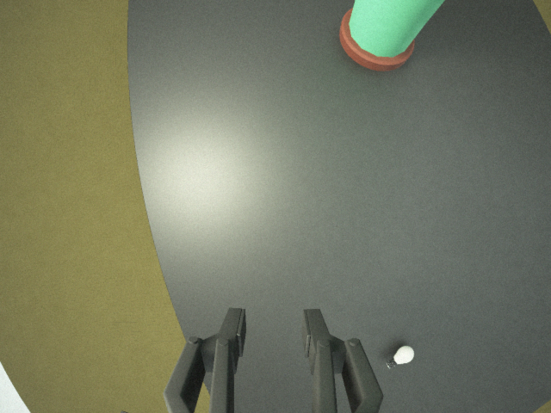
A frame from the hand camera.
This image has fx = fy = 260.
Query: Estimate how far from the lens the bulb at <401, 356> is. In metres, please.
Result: 0.261 metres.
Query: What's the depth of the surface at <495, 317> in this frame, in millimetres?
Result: 262 millimetres.
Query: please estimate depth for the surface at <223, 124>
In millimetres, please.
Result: 281 millimetres.
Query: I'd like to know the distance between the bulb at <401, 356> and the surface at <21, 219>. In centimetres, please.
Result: 241.2 centimetres.
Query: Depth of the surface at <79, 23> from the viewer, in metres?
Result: 1.201 metres.
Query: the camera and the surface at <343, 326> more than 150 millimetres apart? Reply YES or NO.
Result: YES.
